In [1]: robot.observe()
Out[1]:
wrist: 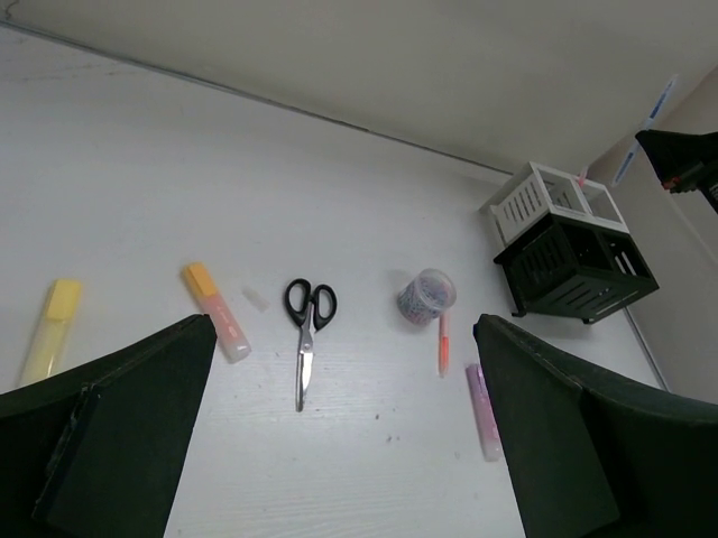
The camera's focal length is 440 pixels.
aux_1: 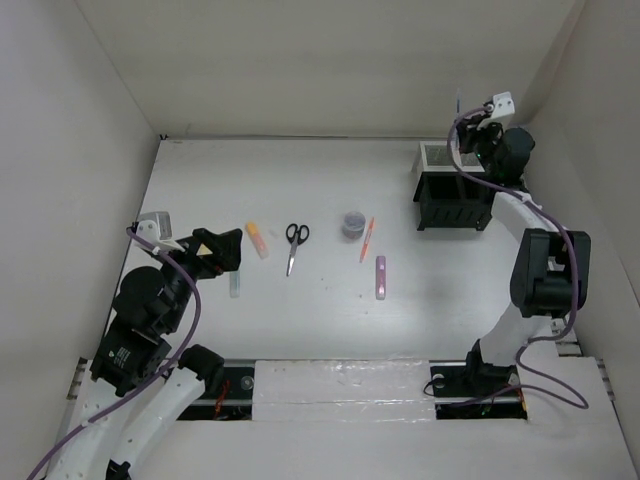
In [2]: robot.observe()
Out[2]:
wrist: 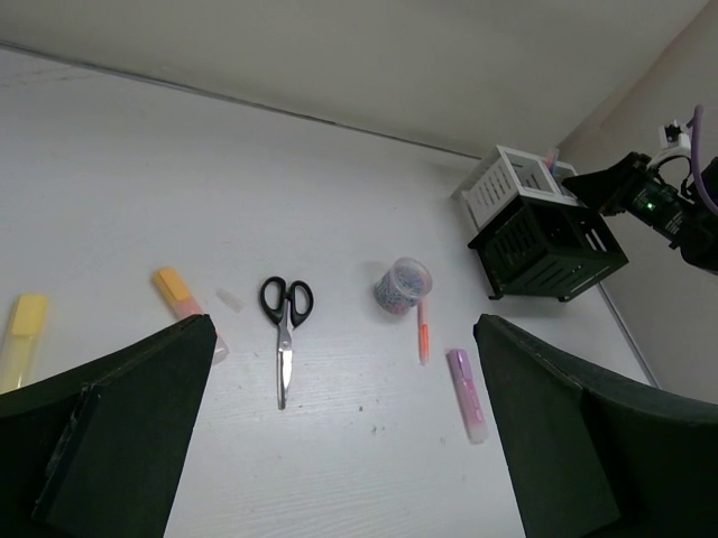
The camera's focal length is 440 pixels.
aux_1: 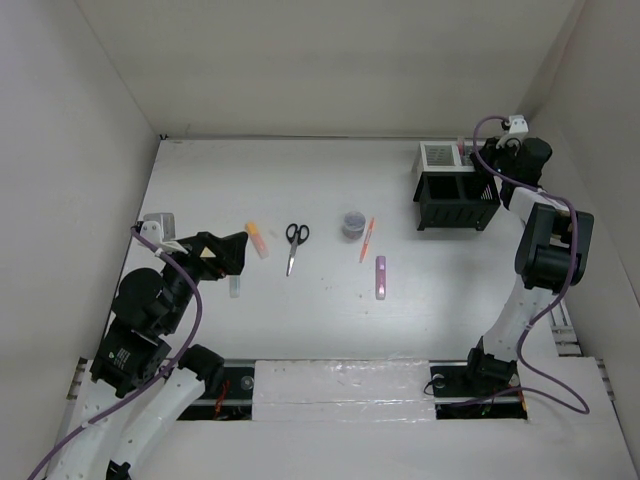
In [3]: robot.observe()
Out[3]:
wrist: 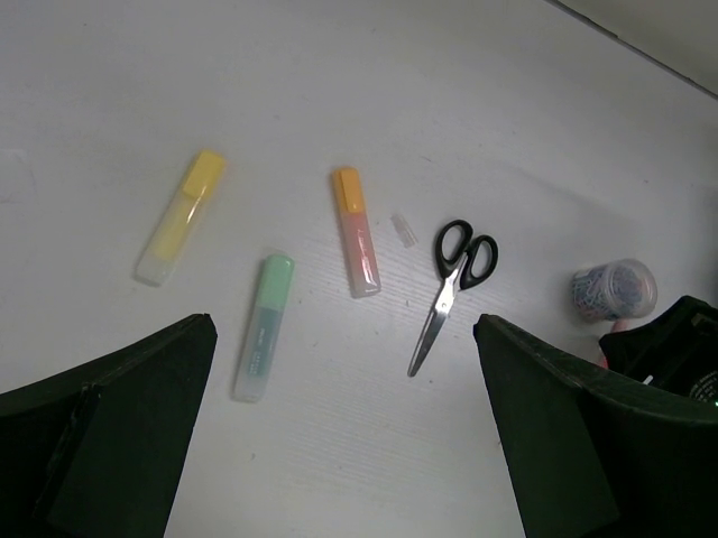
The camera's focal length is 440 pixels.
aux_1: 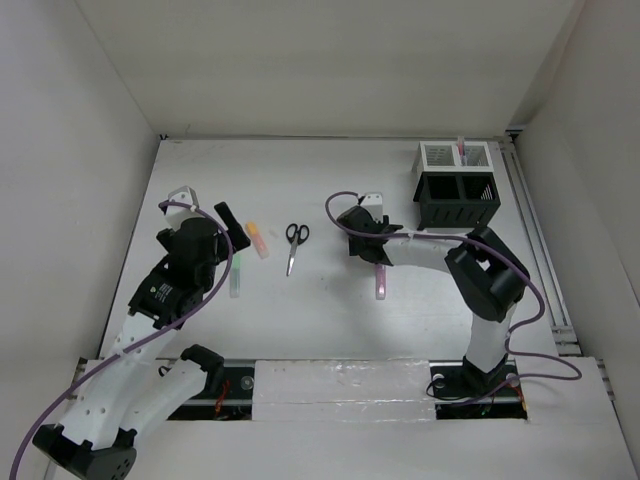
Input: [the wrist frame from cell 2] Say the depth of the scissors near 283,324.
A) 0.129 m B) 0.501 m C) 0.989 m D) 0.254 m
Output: B
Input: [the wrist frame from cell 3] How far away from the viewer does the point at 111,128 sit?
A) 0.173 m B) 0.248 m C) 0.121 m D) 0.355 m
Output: D
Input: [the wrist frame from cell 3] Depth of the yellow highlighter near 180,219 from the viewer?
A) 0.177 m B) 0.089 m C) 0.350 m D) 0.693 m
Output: C
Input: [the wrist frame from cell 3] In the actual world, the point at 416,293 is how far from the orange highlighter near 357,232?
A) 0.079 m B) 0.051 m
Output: A
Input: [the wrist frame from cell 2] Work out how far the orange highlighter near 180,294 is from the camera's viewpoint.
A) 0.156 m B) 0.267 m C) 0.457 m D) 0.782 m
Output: C
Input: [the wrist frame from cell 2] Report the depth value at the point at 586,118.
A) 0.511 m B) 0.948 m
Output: B
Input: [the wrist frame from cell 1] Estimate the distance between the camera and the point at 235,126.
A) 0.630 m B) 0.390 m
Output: A
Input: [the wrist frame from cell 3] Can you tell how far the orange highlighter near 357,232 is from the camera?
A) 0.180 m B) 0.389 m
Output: B
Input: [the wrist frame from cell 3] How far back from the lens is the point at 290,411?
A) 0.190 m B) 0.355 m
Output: B
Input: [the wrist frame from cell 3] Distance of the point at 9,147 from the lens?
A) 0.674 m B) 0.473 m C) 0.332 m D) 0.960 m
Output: C
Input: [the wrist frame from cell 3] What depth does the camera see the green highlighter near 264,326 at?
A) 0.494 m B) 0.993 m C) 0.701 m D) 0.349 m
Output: D
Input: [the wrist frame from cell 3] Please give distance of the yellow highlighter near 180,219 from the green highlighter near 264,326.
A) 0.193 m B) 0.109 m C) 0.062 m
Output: B
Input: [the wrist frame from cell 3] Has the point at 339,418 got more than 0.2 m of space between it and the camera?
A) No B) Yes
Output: B
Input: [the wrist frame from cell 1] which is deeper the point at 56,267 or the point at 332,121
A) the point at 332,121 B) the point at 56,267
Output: A
